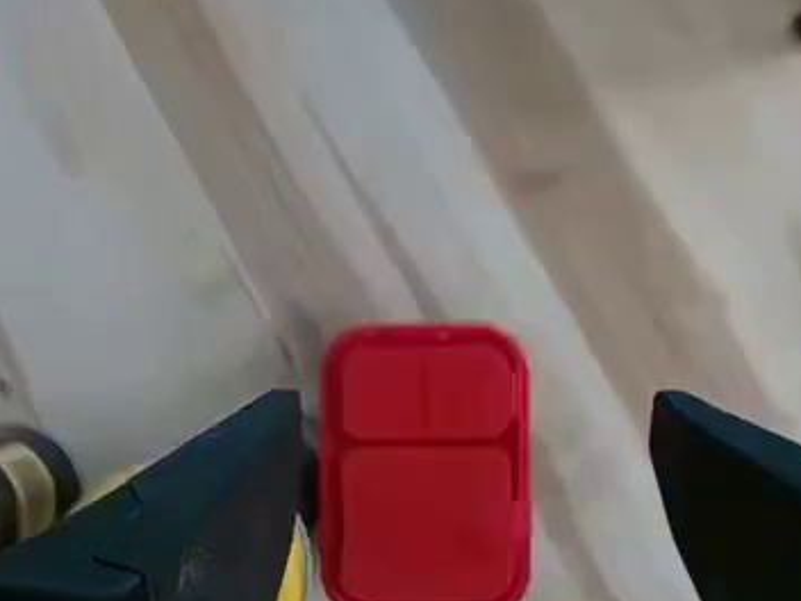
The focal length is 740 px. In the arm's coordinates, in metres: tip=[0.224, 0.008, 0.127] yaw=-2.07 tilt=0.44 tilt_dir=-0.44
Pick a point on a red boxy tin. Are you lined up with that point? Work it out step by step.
Red boxy tin: pixel (426, 383)
Where the gripper would land: (466, 398)
Gap right in the image ≈ -0.009 m
Gap up in the image ≈ 0.003 m
Image right, in the arm's axes = (cos(yaw), sin(yaw)) = (cos(-2.07), sin(-2.07)) = (-0.479, -0.878)
Image up, in the arm's axes = (-sin(yaw), cos(yaw)) = (0.878, -0.479)
Move = gap right × image right + gap up × image up = -0.009 × (-0.479, -0.878) + 0.003 × (0.878, -0.479) = (0.007, 0.006) m
Target = tip + move = (0.224, 0.008) + (0.007, 0.006) = (0.231, 0.014) m
Distance to move = √(0.007² + 0.006²) = 0.009 m
Lined up (within 0.02 m)? 0.009 < 0.02, so yes
